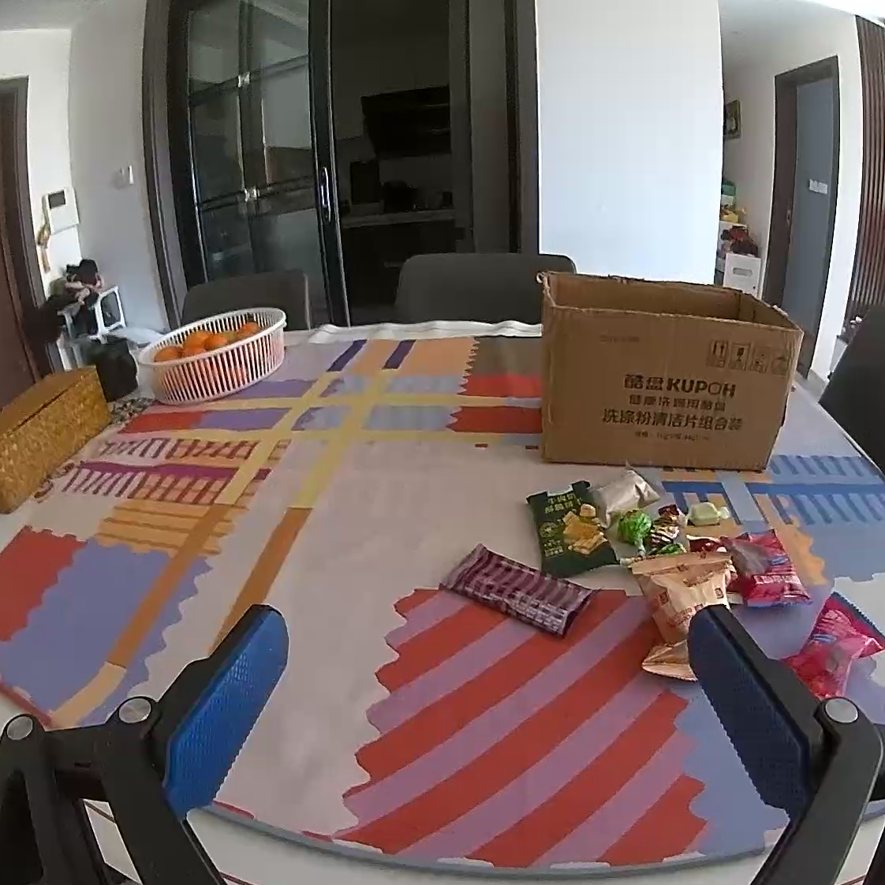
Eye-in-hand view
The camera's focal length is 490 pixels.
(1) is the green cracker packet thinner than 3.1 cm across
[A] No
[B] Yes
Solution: A
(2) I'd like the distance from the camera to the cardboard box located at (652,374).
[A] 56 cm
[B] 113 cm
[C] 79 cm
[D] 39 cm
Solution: D
